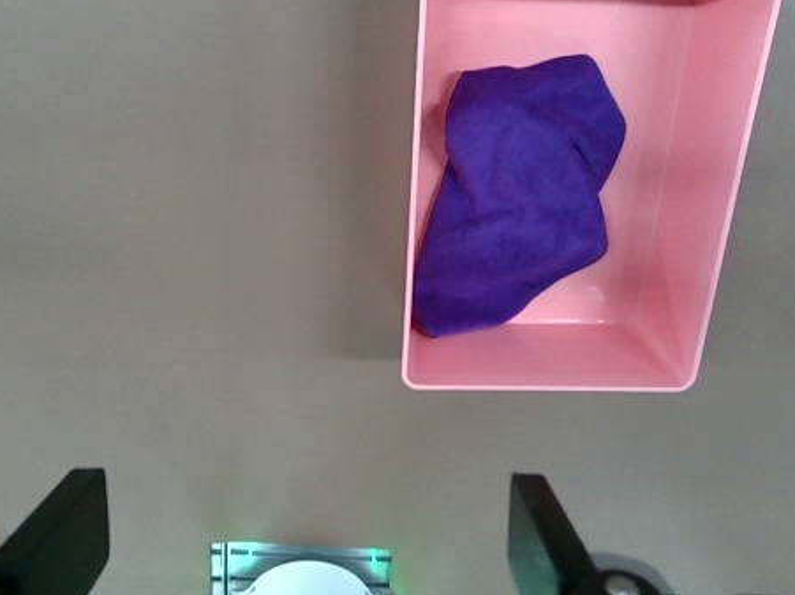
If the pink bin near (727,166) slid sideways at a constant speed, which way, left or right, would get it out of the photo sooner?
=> right
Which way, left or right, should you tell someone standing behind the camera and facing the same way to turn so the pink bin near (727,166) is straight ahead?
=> right
